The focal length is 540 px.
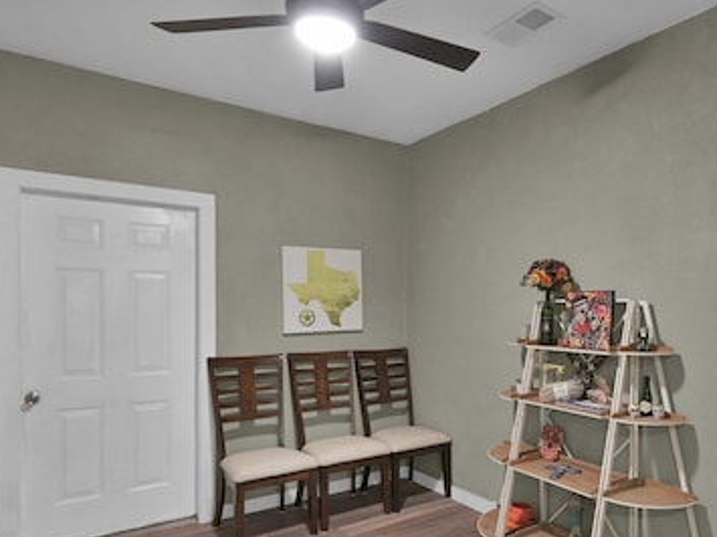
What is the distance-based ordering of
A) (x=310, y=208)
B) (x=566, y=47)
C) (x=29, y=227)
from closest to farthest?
(x=566, y=47) < (x=29, y=227) < (x=310, y=208)

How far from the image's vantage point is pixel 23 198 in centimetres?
338

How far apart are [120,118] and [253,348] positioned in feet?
5.24

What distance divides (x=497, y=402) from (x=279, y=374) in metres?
1.52

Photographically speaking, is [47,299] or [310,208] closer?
[47,299]

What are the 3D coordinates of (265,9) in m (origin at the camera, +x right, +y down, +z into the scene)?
(-0.38, -1.16, 2.66)

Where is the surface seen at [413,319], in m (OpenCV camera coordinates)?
(0.47, 0.43, 4.34)

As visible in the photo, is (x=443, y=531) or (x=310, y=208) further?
(x=310, y=208)

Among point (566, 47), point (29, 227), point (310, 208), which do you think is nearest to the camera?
point (566, 47)

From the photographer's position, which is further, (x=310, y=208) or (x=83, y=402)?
(x=310, y=208)

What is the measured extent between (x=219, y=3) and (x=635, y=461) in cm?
286

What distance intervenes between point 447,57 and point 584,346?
4.98ft

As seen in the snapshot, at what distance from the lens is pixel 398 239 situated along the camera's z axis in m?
4.45

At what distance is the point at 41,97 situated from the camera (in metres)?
3.41

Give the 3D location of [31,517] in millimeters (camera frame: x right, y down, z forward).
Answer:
(-1775, 1410, 3290)

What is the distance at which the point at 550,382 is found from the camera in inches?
119

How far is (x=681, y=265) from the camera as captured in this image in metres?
2.32

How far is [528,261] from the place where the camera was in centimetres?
324

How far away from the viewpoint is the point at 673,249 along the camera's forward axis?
2361 mm

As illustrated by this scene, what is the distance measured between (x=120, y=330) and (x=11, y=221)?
0.79 metres

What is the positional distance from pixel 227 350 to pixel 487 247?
1.87 meters

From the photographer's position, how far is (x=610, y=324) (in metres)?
2.51

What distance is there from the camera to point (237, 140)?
12.8 ft
